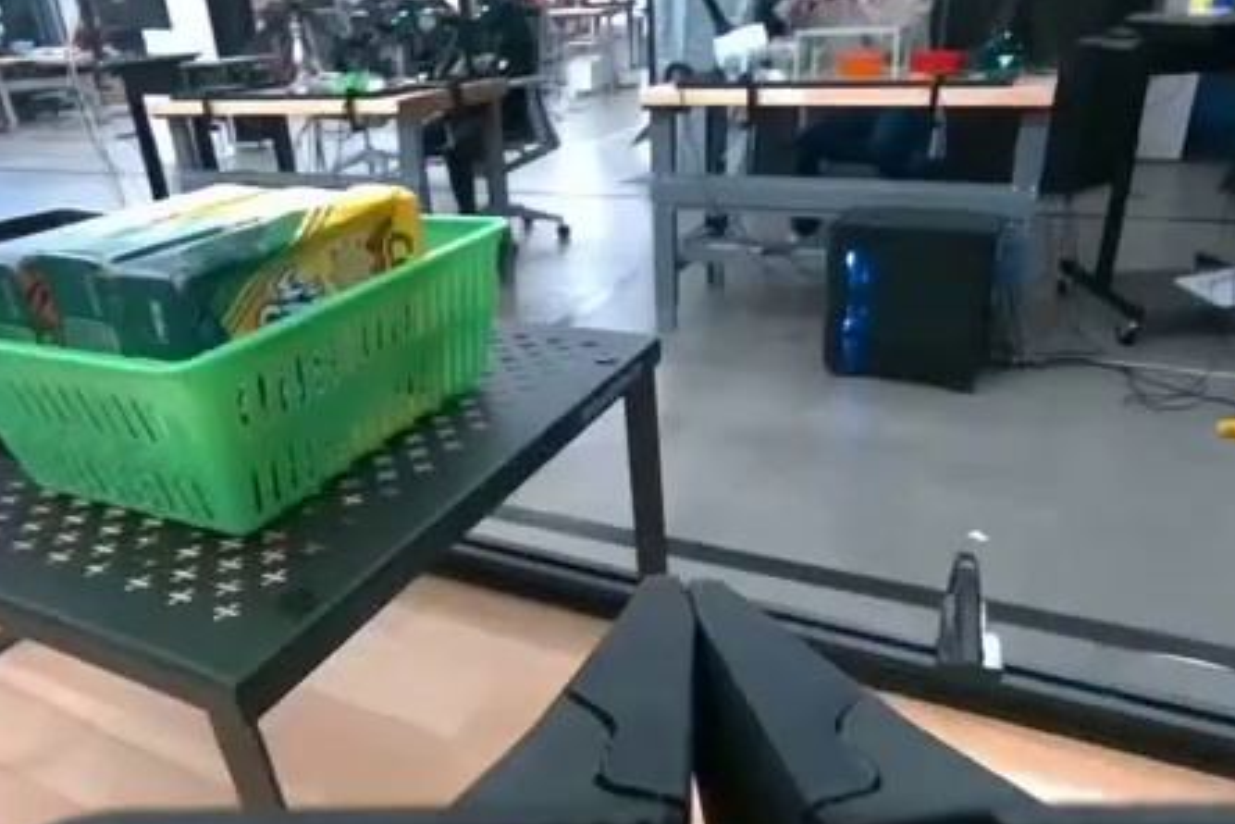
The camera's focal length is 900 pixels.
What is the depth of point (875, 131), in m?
2.862
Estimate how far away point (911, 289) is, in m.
2.677
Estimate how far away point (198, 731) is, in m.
0.396
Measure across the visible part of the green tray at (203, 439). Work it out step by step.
Physical span ≈ 15.4 cm
Opposite edges: (4, 440), (486, 345)
Span in the image = √((486 − 4)² + (440 − 345)²) = 491 px
